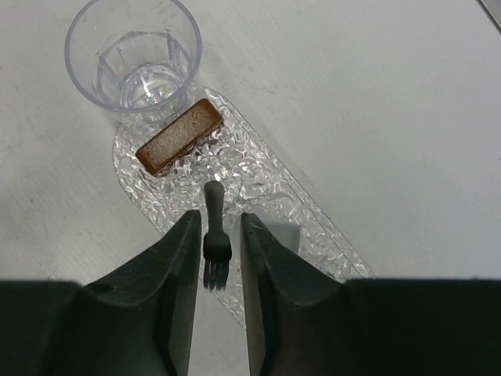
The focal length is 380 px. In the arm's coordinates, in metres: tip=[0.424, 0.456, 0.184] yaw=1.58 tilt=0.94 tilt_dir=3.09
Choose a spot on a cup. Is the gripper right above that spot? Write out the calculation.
Cup: at (131, 51)
Going straight down, the gripper lands at: (218, 221)
Error right in the image ≈ -0.058 m
Error up in the image ≈ 0.124 m
Image right, in the arm's axes = (cos(yaw), sin(yaw)) = (cos(1.58), sin(1.58)) = (-0.009, 1.000)
Image up, in the arm's axes = (-sin(yaw), cos(yaw)) = (-1.000, -0.009)
Move = error right × image right + error up × image up = -0.058 × (-0.009, 1.000) + 0.124 × (-1.000, -0.009) = (-0.123, -0.059) m
New position = tip + move = (0.424, 0.456) + (-0.123, -0.059) = (0.301, 0.397) m
Length of the move = √((-0.123)² + (-0.059)²) = 0.136 m
Lined up (within 0.02 m)? 0.136 ≥ 0.02, so no
